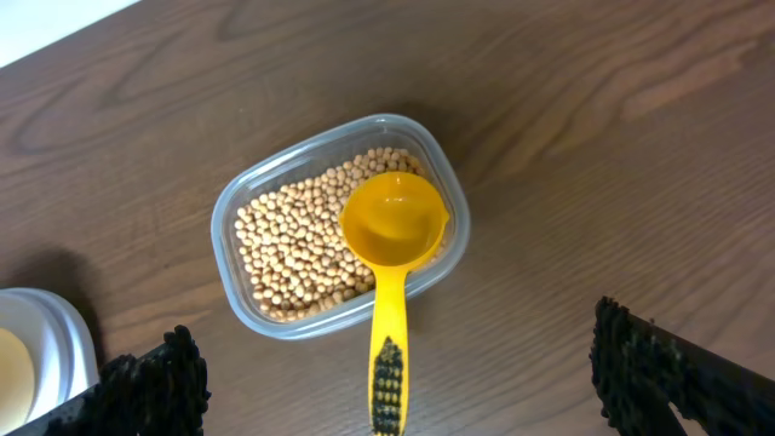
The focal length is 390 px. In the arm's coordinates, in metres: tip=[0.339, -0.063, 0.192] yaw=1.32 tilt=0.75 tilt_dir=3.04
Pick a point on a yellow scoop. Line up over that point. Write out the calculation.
Yellow scoop: pixel (394, 217)
Where the gripper would land: (423, 347)
Error right in the picture ≈ -0.015 m
Error up in the picture ≈ 0.083 m
Picture right, in the arm's axes = (cos(yaw), sin(yaw)) = (cos(1.32), sin(1.32)) = (0.248, 0.969)
Picture up, in the arm's axes = (-sin(yaw), cos(yaw)) = (-0.969, 0.248)
Move = error right × picture right + error up × picture up = -0.015 × (0.248, 0.969) + 0.083 × (-0.969, 0.248) = (-0.084, 0.006) m
Target = tip + move = (0.339, -0.063) + (-0.084, 0.006) = (0.255, -0.057) m
Length of the move = √((-0.084)² + 0.006²) = 0.084 m
Lined up before the move (within 0.02 m)? 0.084 ≥ 0.02, so no
